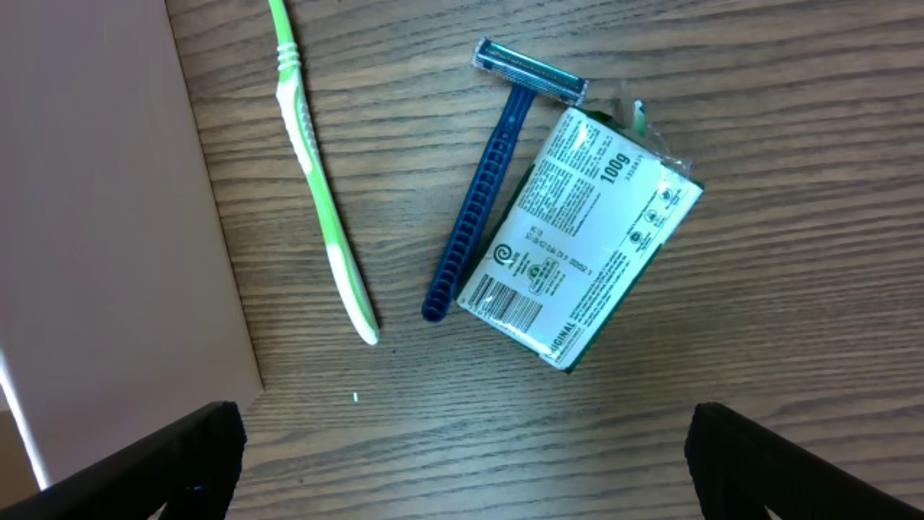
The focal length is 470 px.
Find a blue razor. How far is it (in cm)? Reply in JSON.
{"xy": [534, 77], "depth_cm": 17.2}
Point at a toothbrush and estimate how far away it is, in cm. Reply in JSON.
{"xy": [290, 91], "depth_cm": 18.9}
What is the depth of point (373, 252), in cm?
21.0
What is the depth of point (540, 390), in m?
0.216
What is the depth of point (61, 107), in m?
0.141
